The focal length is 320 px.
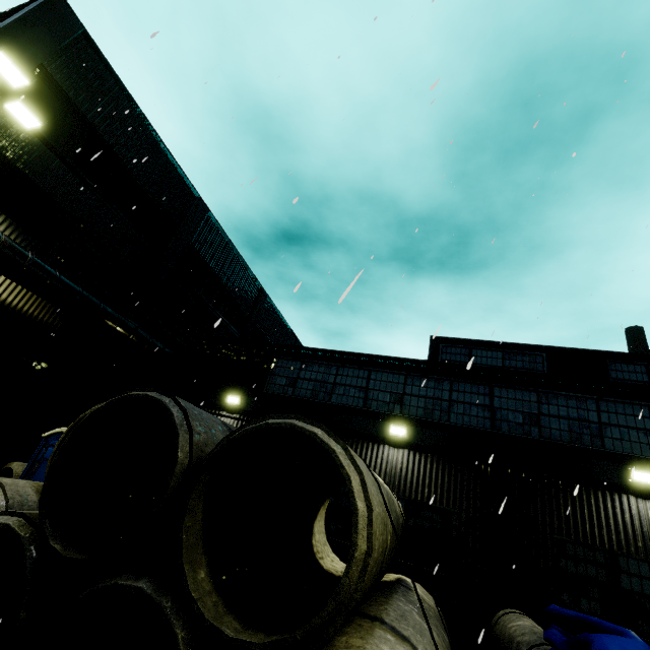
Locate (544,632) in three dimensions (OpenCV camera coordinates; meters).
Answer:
(3.56, 4.98, 5.27)

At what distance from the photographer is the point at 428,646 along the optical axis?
12.3 ft

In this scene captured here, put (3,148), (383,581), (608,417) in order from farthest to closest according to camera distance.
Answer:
(3,148) > (608,417) > (383,581)

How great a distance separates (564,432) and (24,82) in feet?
54.2

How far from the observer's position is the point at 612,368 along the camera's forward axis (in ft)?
40.4

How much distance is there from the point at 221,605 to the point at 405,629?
7.15ft

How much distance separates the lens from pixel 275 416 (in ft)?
12.3

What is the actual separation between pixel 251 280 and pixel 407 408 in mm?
15596

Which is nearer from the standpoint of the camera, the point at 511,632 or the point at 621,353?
the point at 511,632

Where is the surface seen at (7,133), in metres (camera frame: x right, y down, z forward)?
(-9.64, -5.81, 9.87)

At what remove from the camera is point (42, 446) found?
861 cm

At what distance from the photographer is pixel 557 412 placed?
9391 mm

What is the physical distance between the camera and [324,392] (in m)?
11.6

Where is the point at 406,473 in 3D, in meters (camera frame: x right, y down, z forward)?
(2.38, 4.33, 9.47)

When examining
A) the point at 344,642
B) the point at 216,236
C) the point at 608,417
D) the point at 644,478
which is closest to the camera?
the point at 344,642

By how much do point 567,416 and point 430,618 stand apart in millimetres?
7041

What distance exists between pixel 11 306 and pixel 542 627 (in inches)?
660

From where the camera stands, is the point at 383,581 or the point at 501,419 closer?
the point at 383,581

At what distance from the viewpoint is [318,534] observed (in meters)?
7.20

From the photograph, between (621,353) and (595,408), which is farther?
(621,353)

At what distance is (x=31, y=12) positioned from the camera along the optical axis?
32.9 ft

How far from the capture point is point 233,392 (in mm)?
12336

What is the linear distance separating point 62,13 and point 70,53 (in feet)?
3.38
